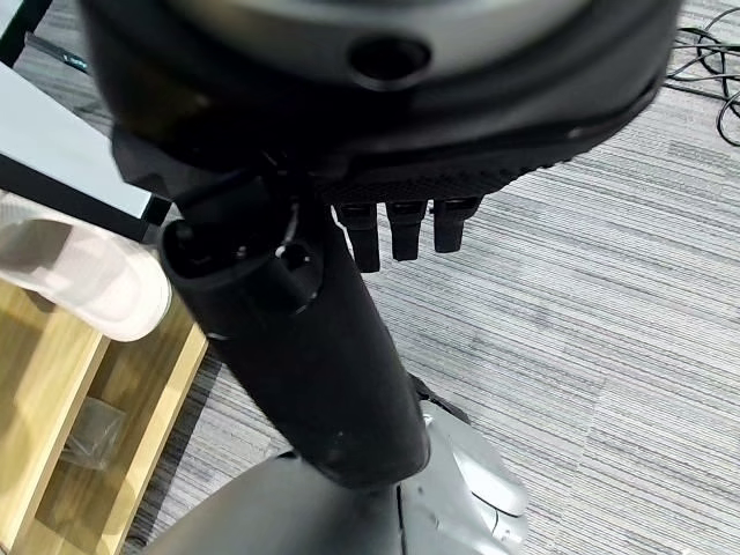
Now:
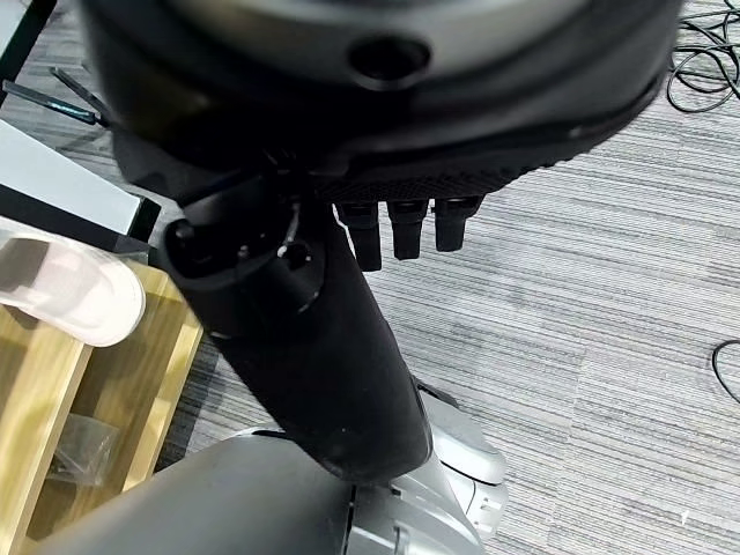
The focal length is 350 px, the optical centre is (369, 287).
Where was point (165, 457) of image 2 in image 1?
[170, 442]
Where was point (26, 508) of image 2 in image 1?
[32, 497]
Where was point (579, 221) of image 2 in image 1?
[613, 246]
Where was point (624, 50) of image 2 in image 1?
on the gripper
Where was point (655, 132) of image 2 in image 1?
[700, 162]
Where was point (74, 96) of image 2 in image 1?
hidden
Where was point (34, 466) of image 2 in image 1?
[43, 456]
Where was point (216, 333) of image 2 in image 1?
on the gripper
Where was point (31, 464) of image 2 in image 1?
[41, 453]
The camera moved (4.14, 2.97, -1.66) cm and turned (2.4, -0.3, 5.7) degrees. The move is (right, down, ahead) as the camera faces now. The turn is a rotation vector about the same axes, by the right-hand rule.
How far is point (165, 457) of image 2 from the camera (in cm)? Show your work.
In image 1: (170, 442)
Lens distortion: small
Without the rotation = (170, 442) rotated by (-2.4, 0.3, -5.7) degrees = (186, 479)
Disparity in y = 479 − 457 = 22 px
Pixels from centre = 479 − 287 = 192 px
Depth = (focal length × move down − pixels from centre × move ahead) ÷ disparity = (350 × 2.97 − 192 × (-1.66)) ÷ 22 = (1039.5 − (-318.72)) ÷ 22 = 1358.22 ÷ 22 = 61.7 cm
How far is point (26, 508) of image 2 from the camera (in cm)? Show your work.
In image 1: (32, 497)
Lens distortion: small
Without the rotation = (32, 497) rotated by (-2.4, 0.3, -5.7) degrees = (50, 550)
Disparity in y = 550 − 508 = 42 px
Pixels from centre = 550 − 287 = 263 px
Depth = (focal length × move down − pixels from centre × move ahead) ÷ disparity = (350 × 2.97 − 263 × (-1.66)) ÷ 42 = (1039.5 − (-436.58)) ÷ 42 = 1476.08 ÷ 42 = 35.1 cm
